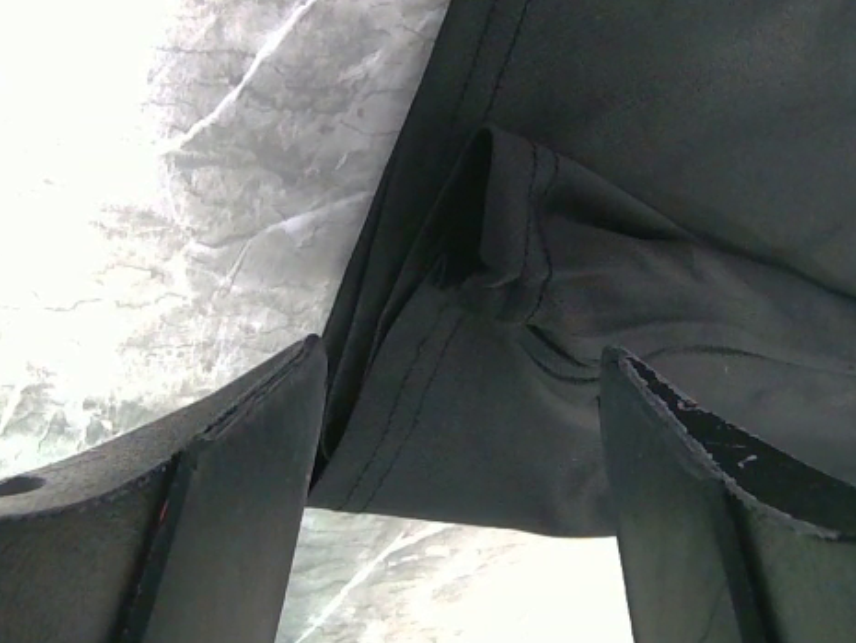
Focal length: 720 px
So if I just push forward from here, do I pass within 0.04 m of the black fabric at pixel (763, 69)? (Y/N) N
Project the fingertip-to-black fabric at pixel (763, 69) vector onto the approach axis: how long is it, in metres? 0.069 m.
